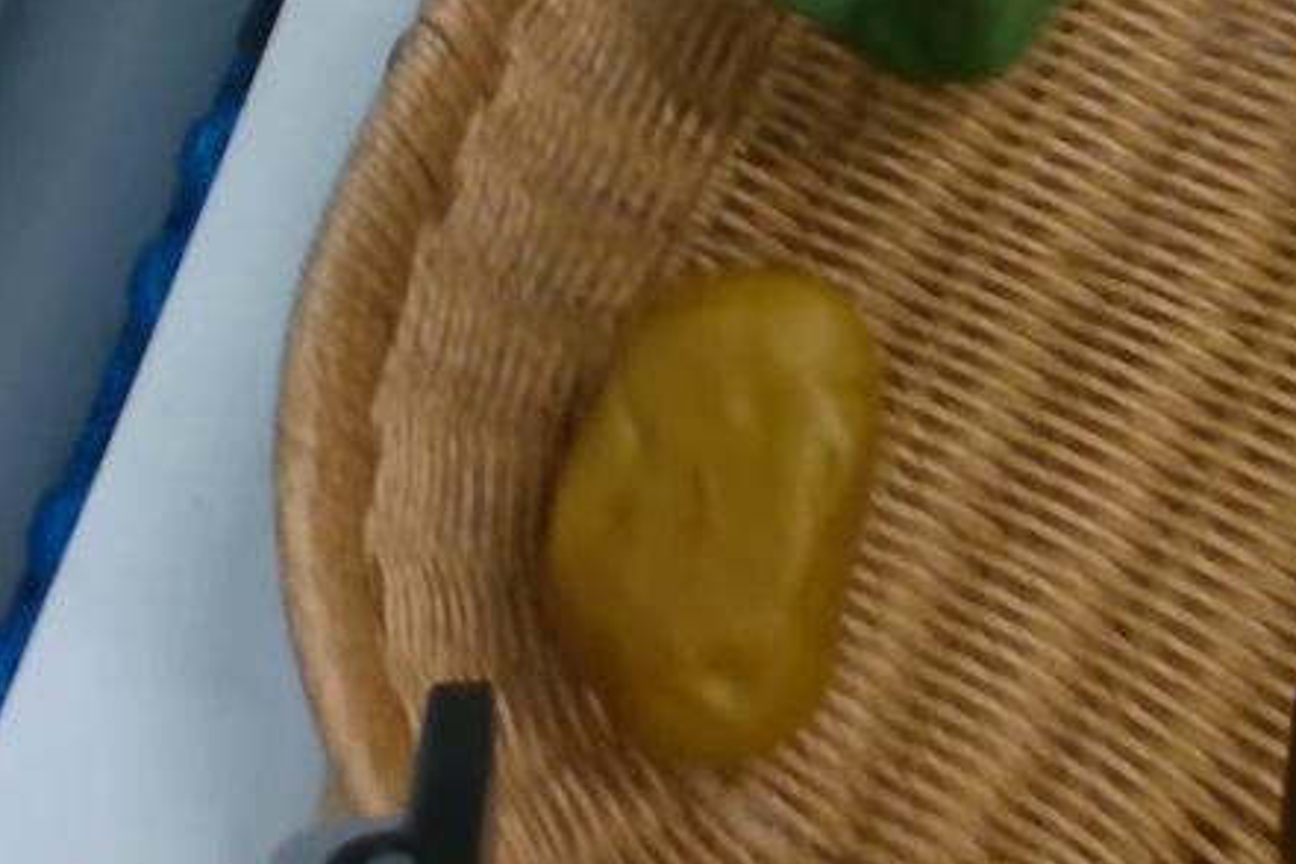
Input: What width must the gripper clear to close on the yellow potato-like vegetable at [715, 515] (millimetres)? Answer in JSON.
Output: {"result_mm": 55}
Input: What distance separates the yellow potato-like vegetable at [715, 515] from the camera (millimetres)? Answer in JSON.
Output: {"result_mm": 319}
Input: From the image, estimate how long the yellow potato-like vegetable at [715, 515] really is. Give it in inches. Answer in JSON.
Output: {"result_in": 4}
